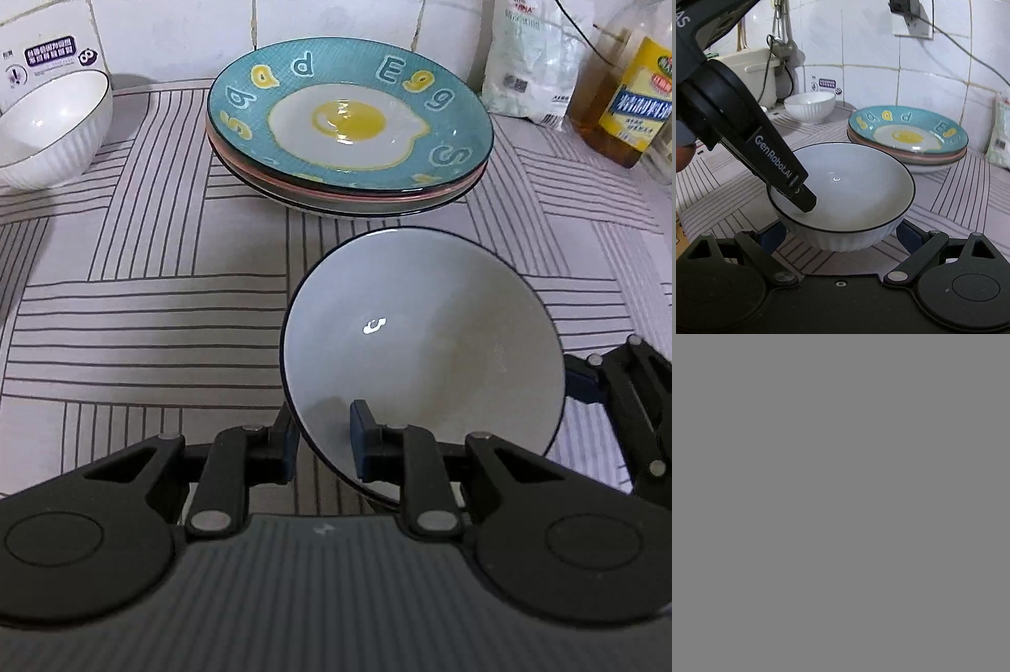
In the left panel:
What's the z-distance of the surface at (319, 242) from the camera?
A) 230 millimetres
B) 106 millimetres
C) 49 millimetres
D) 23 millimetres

A

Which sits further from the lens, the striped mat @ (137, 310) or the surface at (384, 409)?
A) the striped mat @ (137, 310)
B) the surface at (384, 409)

A

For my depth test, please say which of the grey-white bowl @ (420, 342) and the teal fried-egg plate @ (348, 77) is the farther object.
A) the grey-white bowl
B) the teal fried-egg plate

B

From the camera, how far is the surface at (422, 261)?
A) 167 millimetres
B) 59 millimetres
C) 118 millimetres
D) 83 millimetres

A

